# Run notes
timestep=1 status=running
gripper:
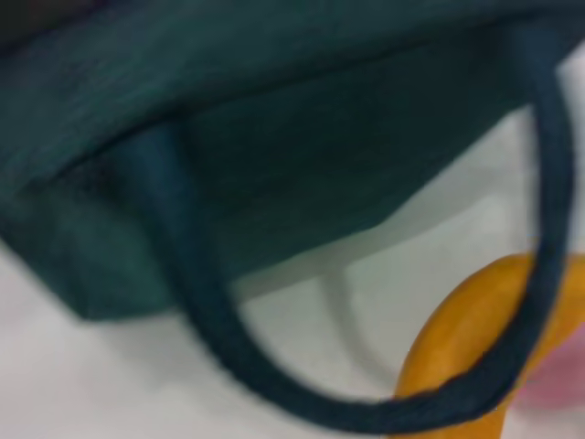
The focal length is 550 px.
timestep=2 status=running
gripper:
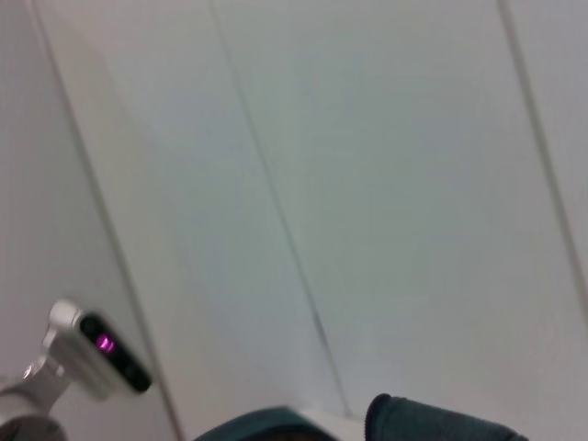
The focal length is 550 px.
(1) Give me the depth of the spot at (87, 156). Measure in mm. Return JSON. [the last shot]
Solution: {"result_mm": 1404}
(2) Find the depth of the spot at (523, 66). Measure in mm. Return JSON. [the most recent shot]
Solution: {"result_mm": 414}
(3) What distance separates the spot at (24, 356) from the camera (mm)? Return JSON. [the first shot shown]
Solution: {"result_mm": 312}
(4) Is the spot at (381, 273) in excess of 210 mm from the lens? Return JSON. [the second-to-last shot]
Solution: {"result": true}
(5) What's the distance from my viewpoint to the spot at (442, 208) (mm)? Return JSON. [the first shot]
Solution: {"result_mm": 341}
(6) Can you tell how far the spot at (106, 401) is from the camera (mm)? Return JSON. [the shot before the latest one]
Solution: {"result_mm": 305}
